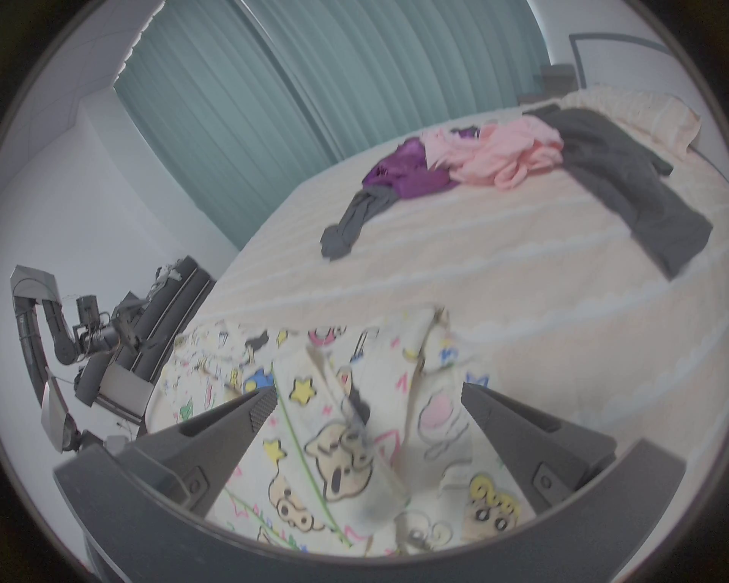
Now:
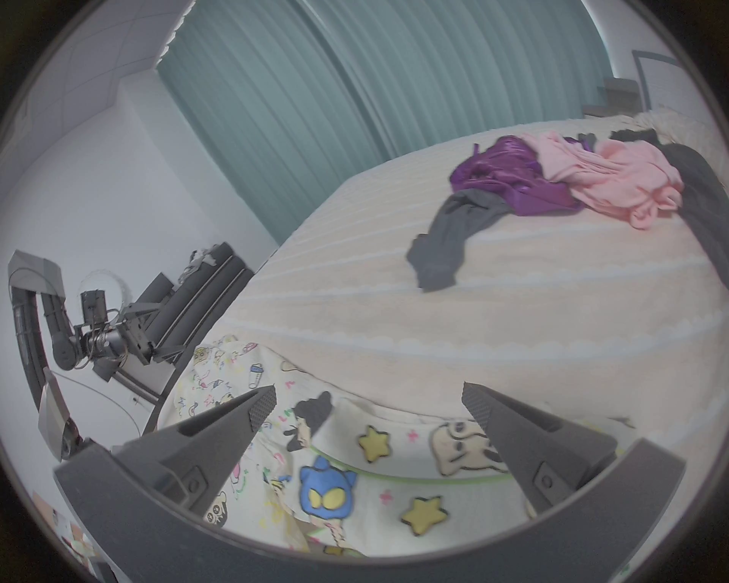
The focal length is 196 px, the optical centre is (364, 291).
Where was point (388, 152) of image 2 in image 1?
[335, 156]
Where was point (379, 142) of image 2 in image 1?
[326, 147]
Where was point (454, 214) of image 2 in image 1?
[359, 206]
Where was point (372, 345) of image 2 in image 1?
[296, 299]
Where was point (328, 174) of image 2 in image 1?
[282, 181]
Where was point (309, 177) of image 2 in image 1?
[264, 185]
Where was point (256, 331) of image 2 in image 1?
[223, 315]
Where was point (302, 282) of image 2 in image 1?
[256, 273]
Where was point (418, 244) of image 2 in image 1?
[327, 232]
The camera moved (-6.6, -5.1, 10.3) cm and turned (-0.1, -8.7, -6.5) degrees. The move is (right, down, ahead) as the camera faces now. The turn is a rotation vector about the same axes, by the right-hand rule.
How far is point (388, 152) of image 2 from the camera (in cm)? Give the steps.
Match in image 1: (335, 156)
Lens distortion: too large to triangulate
Depth ≈ 118.9 cm
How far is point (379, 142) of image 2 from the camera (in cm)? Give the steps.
Match in image 1: (326, 147)
Lens distortion: too large to triangulate
Depth ≈ 115.3 cm
